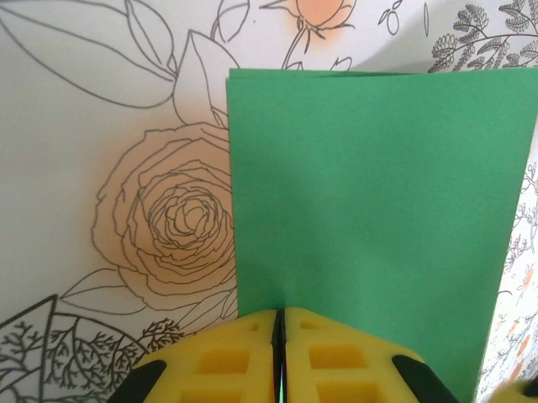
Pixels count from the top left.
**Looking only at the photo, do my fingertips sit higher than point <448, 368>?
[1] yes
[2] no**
[1] yes

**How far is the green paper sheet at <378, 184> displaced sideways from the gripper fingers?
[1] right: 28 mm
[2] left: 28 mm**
[1] right: 28 mm

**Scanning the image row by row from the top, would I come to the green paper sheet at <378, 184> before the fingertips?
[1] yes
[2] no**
[1] yes

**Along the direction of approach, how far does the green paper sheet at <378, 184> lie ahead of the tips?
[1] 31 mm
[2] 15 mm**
[2] 15 mm

